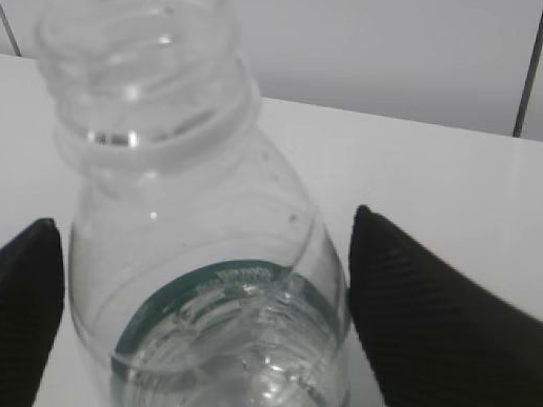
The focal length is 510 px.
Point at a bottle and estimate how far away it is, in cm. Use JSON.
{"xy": [135, 34], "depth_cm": 39.9}
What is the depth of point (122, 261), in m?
0.26
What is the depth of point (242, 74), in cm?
37.3
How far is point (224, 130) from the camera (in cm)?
33.4
